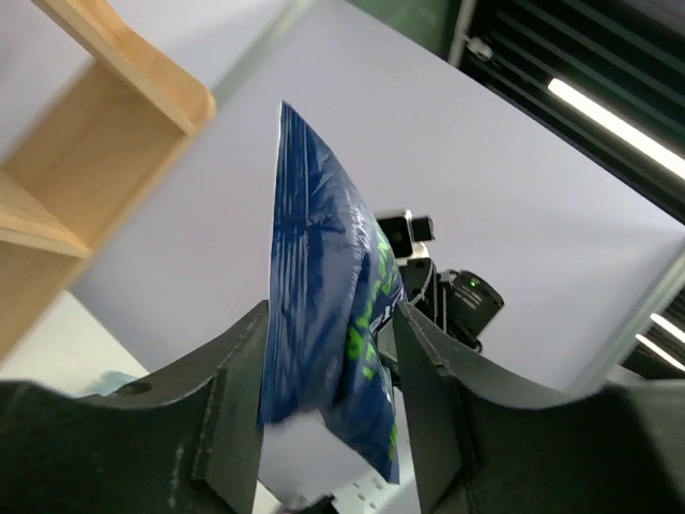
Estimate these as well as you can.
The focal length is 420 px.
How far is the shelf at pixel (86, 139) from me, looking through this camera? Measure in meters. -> 0.569
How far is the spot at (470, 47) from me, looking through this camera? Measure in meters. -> 2.387
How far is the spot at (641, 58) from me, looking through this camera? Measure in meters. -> 1.927
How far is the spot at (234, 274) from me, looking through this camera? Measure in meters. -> 0.932
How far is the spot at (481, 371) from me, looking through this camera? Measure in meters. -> 0.087
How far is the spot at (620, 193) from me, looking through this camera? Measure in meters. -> 0.871
